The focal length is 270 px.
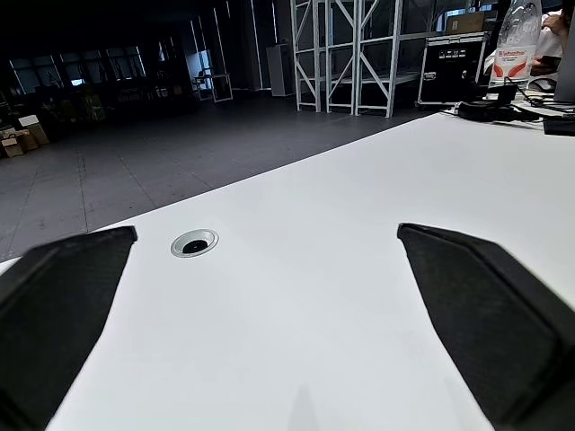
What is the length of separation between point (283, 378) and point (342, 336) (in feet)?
0.19

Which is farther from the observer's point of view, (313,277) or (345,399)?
(313,277)

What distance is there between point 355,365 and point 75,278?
191mm

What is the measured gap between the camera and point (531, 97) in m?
0.76

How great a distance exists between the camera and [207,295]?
0.29 m

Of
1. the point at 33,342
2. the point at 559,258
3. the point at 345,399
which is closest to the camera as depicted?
the point at 33,342

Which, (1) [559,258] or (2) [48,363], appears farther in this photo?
(1) [559,258]

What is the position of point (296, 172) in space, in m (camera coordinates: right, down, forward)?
(0.020, -0.114, 0.563)

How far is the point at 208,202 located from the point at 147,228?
0.354 feet

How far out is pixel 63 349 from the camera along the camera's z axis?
2.58 inches

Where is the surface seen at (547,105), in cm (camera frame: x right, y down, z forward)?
(66.7, -31.1, 68.4)

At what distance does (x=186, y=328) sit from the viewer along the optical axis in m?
0.25

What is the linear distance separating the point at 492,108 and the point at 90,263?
2.851 ft

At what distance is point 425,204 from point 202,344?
350mm

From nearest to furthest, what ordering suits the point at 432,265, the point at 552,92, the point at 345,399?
1. the point at 432,265
2. the point at 345,399
3. the point at 552,92

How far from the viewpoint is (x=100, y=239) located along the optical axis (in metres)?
0.08

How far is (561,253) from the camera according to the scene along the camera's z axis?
0.27 m

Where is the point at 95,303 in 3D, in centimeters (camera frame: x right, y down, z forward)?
(-5.5, 2.2, 7.8)

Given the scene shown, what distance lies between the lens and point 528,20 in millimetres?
658

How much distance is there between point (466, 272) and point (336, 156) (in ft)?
1.92

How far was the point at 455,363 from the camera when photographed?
7.1 centimetres

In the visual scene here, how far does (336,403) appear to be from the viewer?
0.18 metres

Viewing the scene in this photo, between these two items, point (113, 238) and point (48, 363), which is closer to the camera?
point (48, 363)
